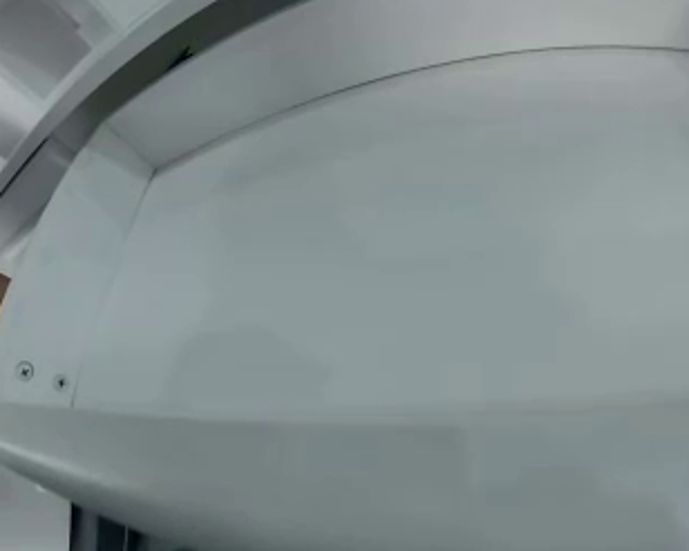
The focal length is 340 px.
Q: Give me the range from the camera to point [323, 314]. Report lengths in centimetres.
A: 16.5 cm
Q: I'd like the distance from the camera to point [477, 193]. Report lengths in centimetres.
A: 18.4 cm
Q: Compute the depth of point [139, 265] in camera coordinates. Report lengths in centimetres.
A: 27.4 cm
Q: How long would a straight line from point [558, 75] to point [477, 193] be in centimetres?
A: 13.1 cm
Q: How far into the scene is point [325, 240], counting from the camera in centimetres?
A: 20.4 cm
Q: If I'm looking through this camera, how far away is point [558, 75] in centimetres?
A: 21.3 cm
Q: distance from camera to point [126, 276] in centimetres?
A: 27.6 cm
